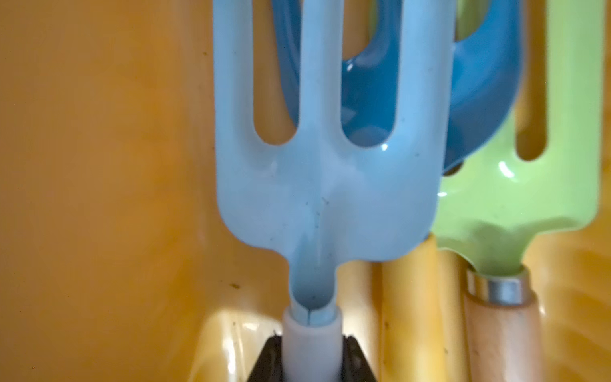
Please tell me the depth of the spot at pixel [514, 123] as seen from the camera. Answer in centimeters. Return JSON. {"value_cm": 8.9}
How far are the spot at pixel [483, 237] and the spot at pixel [172, 42] from each other, in centimeters? Return JSON. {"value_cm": 12.1}
i need the depth for the spot at pixel [414, 349]
Answer in centimeters. Return JSON. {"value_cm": 9.1}
depth of the spot at pixel [172, 42]
Answer in centimeters. Return JSON. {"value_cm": 8.5}
Compute the depth of the spot at pixel [265, 65] in camera coordinates. Answer in centimeters. Return JSON. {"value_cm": 9.3}
What's the distance from my viewpoint to the spot at pixel [483, 237], in centimeters? Return JSON. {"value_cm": 9.5}
